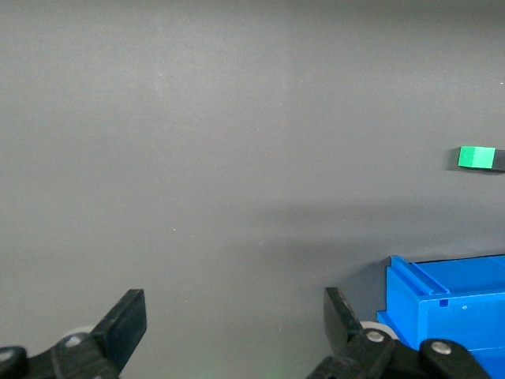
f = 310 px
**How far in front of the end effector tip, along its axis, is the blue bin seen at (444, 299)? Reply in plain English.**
Looking down the gripper's axis, the fingertips are behind the blue bin seen at (444, 299) by 26 cm.

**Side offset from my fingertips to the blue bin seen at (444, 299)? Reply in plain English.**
The arm's lateral step to align the jaws with the blue bin seen at (444, 299) is 28 cm to the right.

